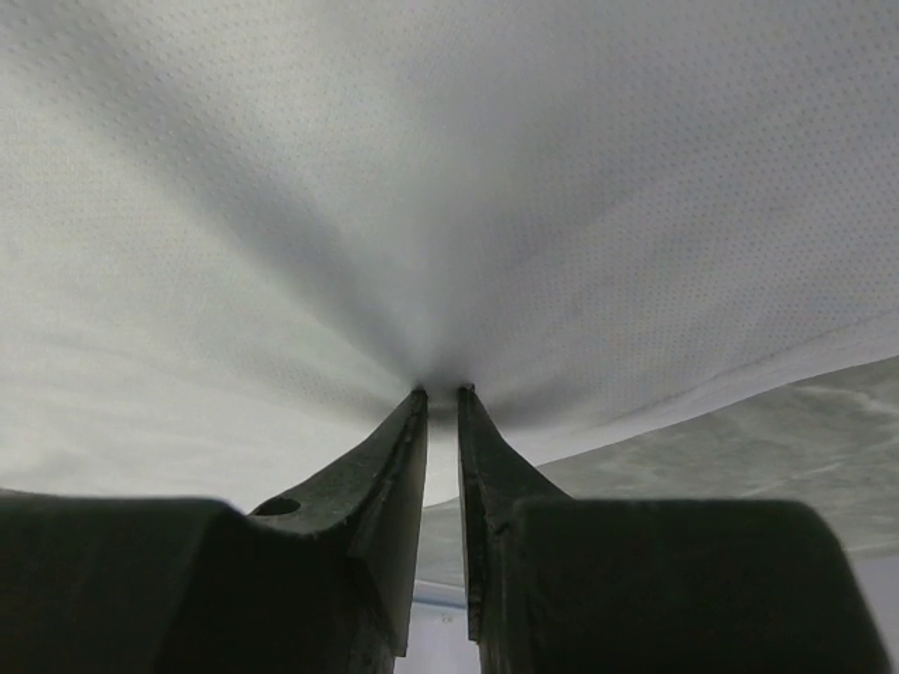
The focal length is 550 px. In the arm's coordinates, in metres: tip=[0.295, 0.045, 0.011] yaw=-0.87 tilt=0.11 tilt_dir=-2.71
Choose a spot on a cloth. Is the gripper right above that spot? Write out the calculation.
Cloth: at (464, 183)
Going straight down, the gripper lands at: (441, 393)
Offset right in the picture ≈ 0.007 m
Offset up in the picture ≈ 0.070 m
Picture right, in the arm's axes = (cos(yaw), sin(yaw)) = (cos(-0.87), sin(-0.87)) = (0.645, -0.764)
Picture up, in the arm's axes = (-sin(yaw), cos(yaw)) = (0.764, 0.645)
Move = offset right * picture right + offset up * picture up = 0.007 * (0.645, -0.764) + 0.070 * (0.764, 0.645) = (0.058, 0.040) m
Target = tip + move = (0.295, 0.045) + (0.058, 0.040) = (0.353, 0.085) m
Distance to move = sqrt(0.058^2 + 0.040^2) = 0.070 m
Lined up (within 0.02 m)? 0.070 >= 0.02, so no
